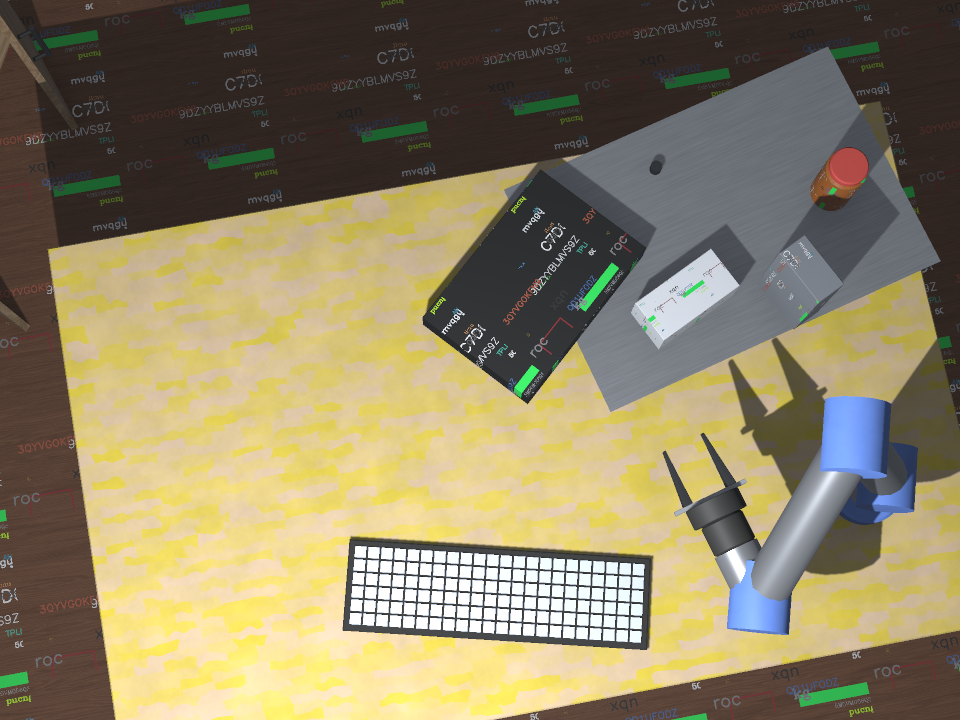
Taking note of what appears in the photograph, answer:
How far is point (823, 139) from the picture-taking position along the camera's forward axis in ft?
8.375

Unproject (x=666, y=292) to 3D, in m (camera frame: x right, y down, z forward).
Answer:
(0.270, -0.098, 2.436)

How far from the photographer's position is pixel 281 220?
2522 millimetres

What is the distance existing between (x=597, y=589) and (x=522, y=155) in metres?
1.298

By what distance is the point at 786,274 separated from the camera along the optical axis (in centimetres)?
236.4

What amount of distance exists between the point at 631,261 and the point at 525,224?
16.4cm

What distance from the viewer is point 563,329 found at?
2.439 meters

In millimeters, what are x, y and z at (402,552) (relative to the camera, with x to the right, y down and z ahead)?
(-111, 276, 2414)

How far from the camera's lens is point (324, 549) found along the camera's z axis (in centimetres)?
243.1

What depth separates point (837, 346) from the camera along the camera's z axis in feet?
8.179

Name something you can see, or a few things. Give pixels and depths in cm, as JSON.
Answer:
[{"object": "box", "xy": [684, 298], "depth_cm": 243.5}]

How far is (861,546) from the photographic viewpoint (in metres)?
2.438

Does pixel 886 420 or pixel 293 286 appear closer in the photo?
pixel 886 420

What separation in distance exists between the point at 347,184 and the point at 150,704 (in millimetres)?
1372

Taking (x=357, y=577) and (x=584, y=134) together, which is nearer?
(x=357, y=577)

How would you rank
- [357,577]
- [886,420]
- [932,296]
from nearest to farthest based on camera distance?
[886,420] < [357,577] < [932,296]

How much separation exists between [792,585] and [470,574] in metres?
0.500

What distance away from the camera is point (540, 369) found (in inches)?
95.58
